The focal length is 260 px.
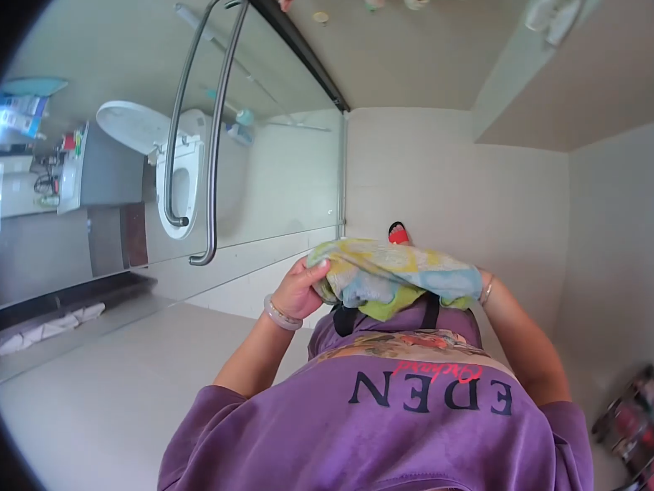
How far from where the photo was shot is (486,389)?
5.83 inches

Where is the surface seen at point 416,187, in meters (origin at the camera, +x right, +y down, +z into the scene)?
(0.407, -0.269, 1.113)

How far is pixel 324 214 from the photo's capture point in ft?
4.05

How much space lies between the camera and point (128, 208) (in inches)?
62.59

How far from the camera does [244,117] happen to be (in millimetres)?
1111

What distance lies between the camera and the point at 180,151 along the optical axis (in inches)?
38.34

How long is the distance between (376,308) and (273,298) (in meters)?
0.14

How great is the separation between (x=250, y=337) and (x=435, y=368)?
0.27m

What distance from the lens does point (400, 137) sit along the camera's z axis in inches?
42.98

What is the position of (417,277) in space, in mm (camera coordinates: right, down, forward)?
(130, 47, 353)

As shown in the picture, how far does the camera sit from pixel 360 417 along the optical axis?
0.15 meters

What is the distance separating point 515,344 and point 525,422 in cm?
20.2

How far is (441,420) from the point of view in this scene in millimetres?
140

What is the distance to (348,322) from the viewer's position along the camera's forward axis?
38.4cm

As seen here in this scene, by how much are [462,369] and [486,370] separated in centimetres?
2.3

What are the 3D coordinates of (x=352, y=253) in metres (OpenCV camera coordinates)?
(0.033, 0.010, 0.341)

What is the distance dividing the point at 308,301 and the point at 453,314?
22.8cm
